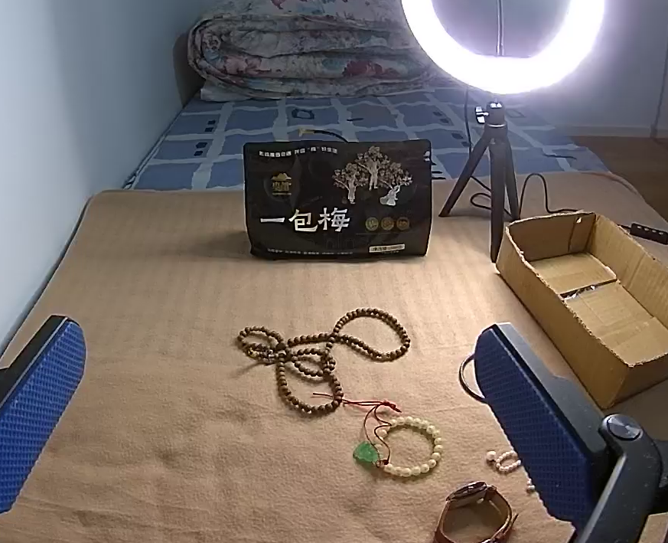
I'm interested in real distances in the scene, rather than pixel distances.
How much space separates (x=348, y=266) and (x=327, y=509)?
0.331m

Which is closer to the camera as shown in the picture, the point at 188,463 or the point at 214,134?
the point at 188,463

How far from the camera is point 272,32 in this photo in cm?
116.4

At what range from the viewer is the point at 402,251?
61.7cm

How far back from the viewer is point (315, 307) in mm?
542

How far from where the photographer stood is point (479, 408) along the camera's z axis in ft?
1.372

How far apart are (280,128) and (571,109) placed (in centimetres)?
156.5

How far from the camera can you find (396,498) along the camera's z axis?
13.71 inches

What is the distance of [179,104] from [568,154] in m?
1.036

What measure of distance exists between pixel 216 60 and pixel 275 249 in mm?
826

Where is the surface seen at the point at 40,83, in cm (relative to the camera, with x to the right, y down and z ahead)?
(-39.9, -24.5, 51.6)

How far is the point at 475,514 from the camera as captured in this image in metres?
0.331

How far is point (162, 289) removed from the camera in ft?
1.809

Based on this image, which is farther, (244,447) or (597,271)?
(597,271)

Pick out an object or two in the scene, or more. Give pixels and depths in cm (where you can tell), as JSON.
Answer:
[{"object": "empty cardboard box", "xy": [648, 357]}, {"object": "tan blanket", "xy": [159, 305], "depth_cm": 52.9}, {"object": "brown-strap watch", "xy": [473, 525], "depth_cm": 32.4}, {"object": "cream bead bracelet", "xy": [415, 449]}, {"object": "long brown bead string", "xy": [318, 357]}, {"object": "black snack bag", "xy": [340, 200], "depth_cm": 59.1}]

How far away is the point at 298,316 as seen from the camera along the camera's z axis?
1.731 ft

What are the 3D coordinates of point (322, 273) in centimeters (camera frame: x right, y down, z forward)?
(-1.4, 0.3, 59.2)
